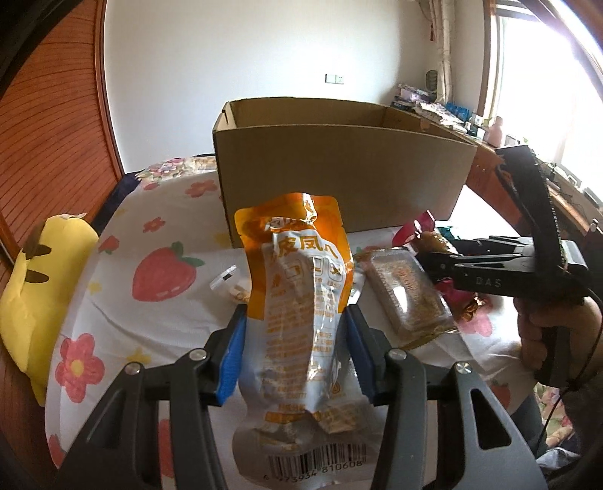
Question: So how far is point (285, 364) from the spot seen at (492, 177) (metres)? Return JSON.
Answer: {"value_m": 1.549}

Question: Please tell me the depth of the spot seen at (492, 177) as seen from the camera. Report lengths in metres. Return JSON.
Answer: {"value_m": 0.982}

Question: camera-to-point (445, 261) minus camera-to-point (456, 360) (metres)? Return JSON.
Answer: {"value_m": 0.032}

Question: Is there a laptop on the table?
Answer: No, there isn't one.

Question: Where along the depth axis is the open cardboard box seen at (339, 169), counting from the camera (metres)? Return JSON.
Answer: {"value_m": 0.199}

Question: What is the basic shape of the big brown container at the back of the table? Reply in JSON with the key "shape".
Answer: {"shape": "rectangular box"}

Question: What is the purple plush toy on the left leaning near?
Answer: The plush toy is yellow, not purple; it's near the bed-like wooden panel and the patterned cloth.

